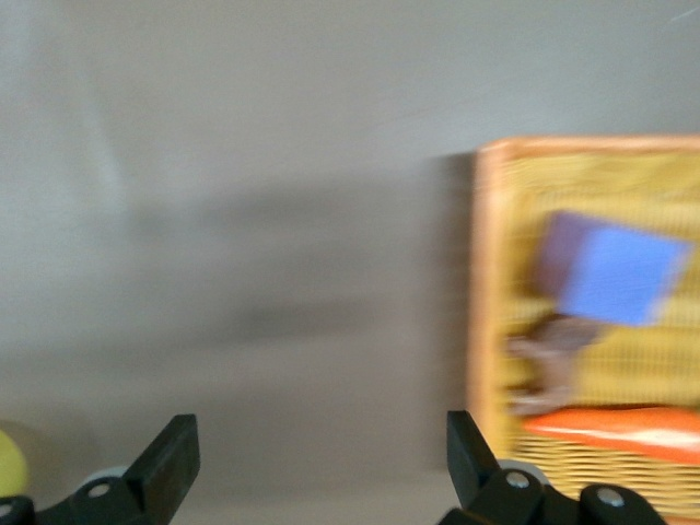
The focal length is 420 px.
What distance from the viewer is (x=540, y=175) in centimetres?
29.2

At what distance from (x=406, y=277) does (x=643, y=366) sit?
0.213 metres

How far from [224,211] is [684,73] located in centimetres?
36.8

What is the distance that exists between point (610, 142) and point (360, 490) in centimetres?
35.5

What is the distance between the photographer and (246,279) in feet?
1.206

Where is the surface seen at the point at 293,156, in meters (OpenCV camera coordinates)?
(-0.048, -0.087, 0.344)

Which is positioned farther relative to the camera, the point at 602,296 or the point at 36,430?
the point at 36,430

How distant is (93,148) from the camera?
356 millimetres

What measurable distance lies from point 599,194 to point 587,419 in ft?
0.605

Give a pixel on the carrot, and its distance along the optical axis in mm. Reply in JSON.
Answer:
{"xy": [614, 429], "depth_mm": 343}

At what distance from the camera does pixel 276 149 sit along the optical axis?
0.344 m

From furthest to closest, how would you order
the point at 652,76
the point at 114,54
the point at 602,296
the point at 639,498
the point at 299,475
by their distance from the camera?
the point at 299,475, the point at 114,54, the point at 652,76, the point at 602,296, the point at 639,498

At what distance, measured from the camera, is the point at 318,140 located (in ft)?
1.115

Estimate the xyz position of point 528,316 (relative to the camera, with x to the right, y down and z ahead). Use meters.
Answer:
(0.144, 0.043, 0.345)

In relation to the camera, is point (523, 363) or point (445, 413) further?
point (445, 413)

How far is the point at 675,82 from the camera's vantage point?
310 mm

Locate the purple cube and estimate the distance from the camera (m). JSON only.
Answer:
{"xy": [614, 268], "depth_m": 0.274}

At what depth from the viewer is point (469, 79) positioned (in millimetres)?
321

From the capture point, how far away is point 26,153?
362mm
